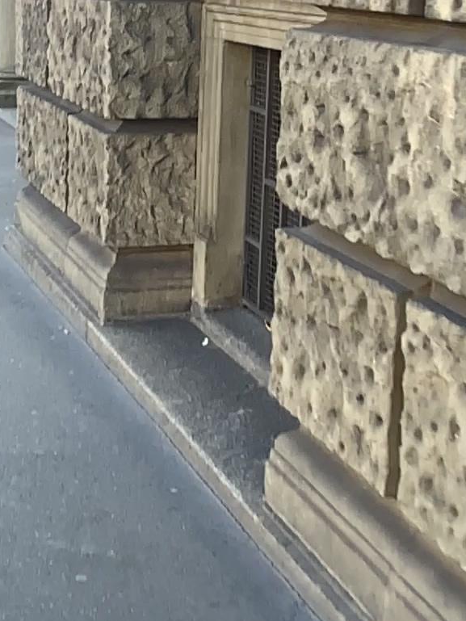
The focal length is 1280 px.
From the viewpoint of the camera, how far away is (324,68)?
9.62 ft

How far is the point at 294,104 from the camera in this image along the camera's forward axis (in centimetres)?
305

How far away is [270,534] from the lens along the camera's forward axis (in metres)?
3.41

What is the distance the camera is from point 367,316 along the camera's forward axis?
9.32ft

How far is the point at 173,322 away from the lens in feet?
16.5

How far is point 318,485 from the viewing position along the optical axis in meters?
3.16

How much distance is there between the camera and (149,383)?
4.46 meters
